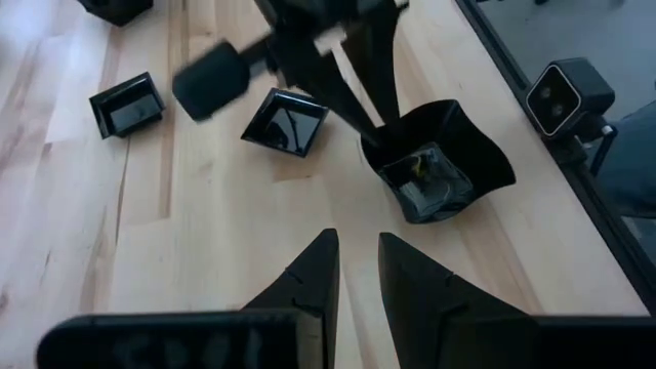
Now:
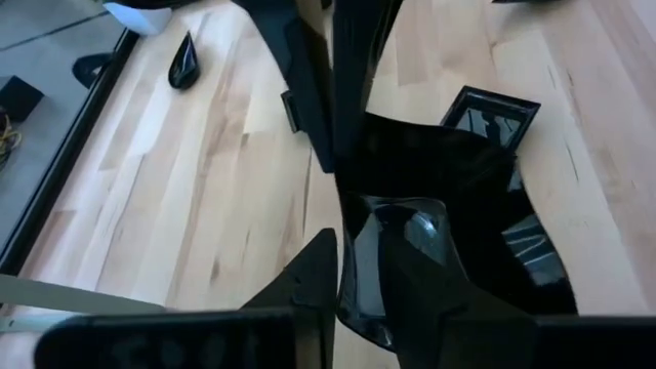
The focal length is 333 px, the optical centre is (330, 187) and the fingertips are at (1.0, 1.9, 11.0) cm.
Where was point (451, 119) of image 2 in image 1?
[262, 118]
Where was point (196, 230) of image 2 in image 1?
out of view
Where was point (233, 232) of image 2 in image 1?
[28, 255]
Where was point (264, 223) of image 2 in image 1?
[71, 240]
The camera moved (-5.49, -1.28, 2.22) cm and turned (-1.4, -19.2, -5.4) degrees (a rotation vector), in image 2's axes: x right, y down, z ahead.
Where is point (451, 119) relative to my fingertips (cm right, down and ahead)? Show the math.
In image 1: (262, 118)
Lens distortion: small
Corrected for the turn = (262, 118) rotated by (1.4, 19.2, 5.4) degrees = (382, 109)
Parallax in x = 382 - 451 = -69 px
Pixels from centre = 382 - 330 = 52 px
Depth = (focal length * move right - pixels from centre * move ahead) / parallax = (333 * (-5.49) - 52 * 2.22) / (-69) = (-1828.17 - 115.44) / (-69) = -1943.61 / (-69) = 28.2 cm
Right of the camera = (x - centre x) * depth / focal length = (451 - 330) * 28.2 / 333 = 10.2 cm
Down from the camera = (y - centre y) * depth / focal length = (119 - 187) * 28.2 / 333 = -5.8 cm
From the fingertips = (right, down, depth) - fingertips = (10.2, -5.8, 28.2) - (1.0, 1.9, 11.0) = (9.2, -7.7, 17.2) cm
Between the fingers? no
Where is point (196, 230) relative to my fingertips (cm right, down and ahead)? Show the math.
In image 1: out of view, so can't triangulate
Estimated depth: about 32.7 cm
Right of the camera = (x - centre x) * depth / focal length = (196 - 330) * 32.7 / 333 = -13.2 cm
Down from the camera = (y - centre y) * depth / focal length = (230 - 187) * 32.7 / 333 = 4.2 cm
From the fingertips = (right, down, depth) - fingertips = (-13.2, 4.2, 32.7) - (1.0, 1.9, 11.0) = (-14.2, 2.3, 21.7) cm
Between the fingers? no
